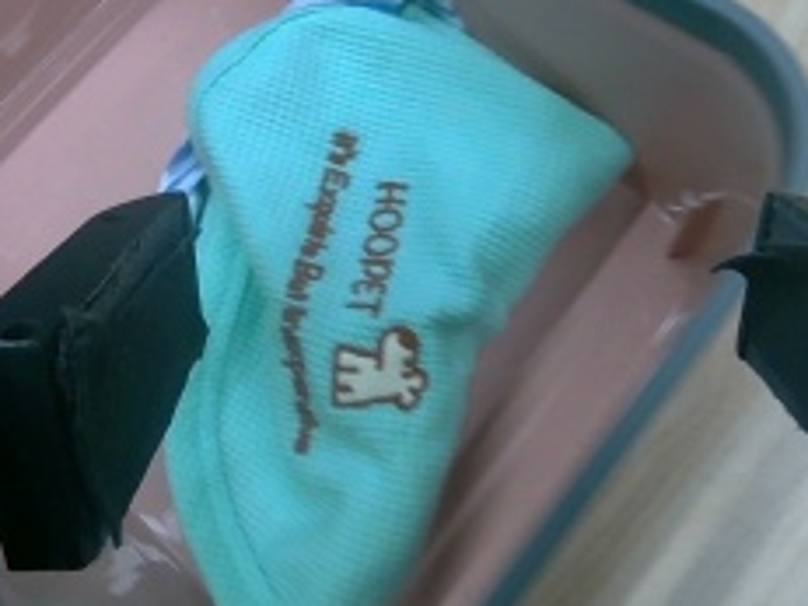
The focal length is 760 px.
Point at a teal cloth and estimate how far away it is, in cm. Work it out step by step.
Location: (407, 169)
Edges: (189, 540), (461, 30)
Size in pixels = √((461 - 189)² + (540 - 30)²) = 578 px
Physical size ≈ 16.1 cm
Depth = focal length · physical size / size in pixels = 760 · 16.1 / 578 = 21.2 cm
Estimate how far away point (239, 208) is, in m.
0.211
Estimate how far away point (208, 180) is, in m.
0.231
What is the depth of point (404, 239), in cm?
20.3
